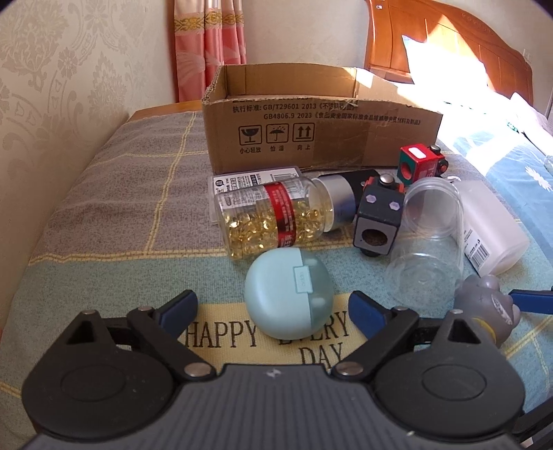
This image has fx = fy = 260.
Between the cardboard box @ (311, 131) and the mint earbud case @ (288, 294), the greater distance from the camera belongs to the cardboard box.
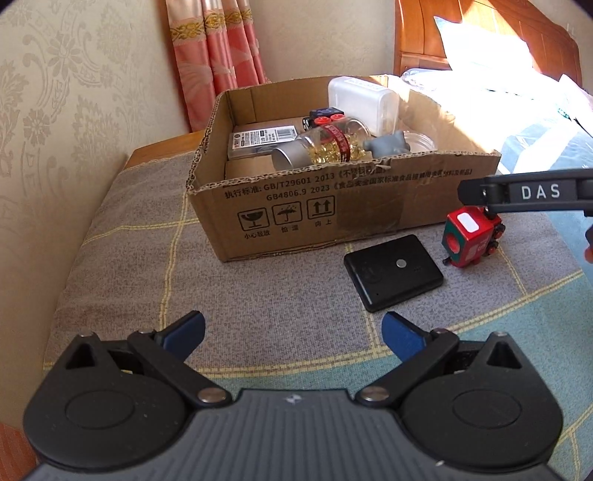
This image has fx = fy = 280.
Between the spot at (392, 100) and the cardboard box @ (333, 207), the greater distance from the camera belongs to the spot at (392, 100).
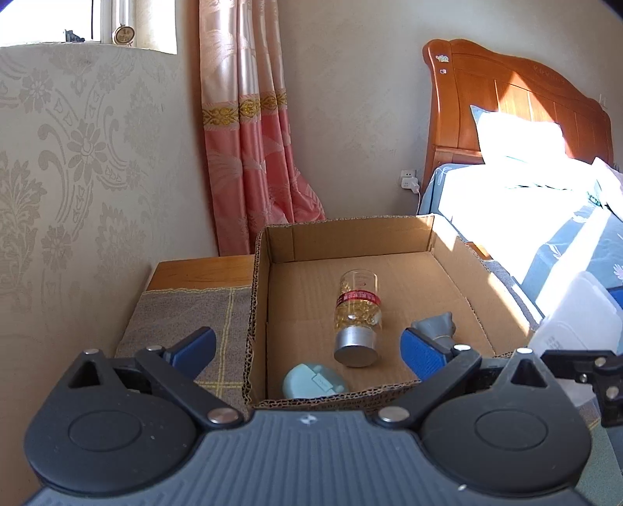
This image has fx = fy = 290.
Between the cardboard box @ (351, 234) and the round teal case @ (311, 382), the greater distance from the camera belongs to the cardboard box.
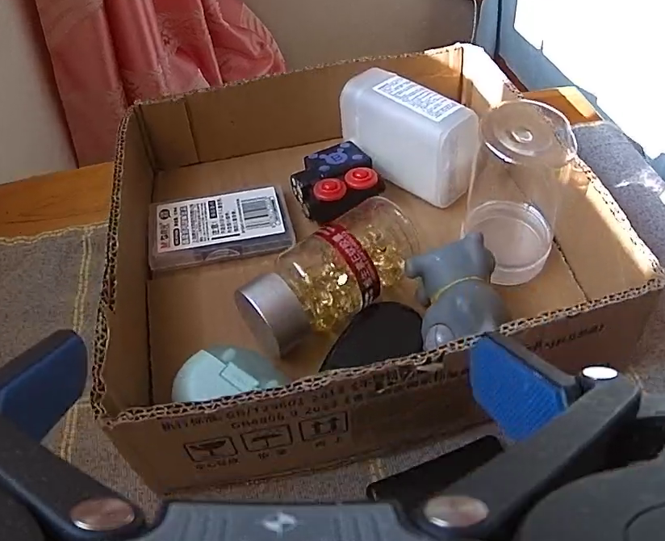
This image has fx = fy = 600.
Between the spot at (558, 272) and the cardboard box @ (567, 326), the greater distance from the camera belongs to the spot at (558, 272).
